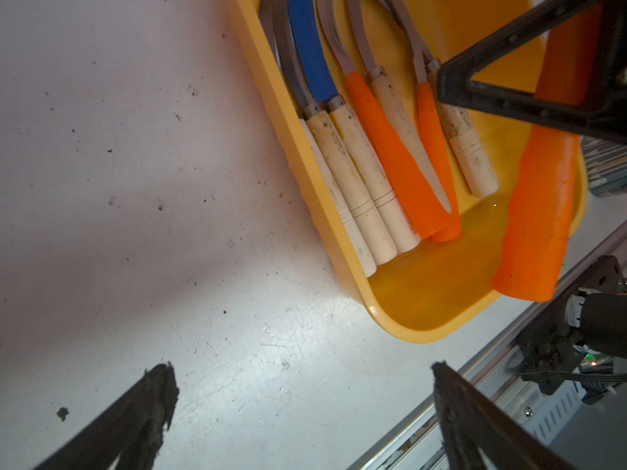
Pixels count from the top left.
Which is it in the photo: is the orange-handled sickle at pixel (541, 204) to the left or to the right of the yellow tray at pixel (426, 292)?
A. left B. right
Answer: B. right
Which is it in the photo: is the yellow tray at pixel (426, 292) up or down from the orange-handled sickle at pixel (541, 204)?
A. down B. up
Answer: A. down
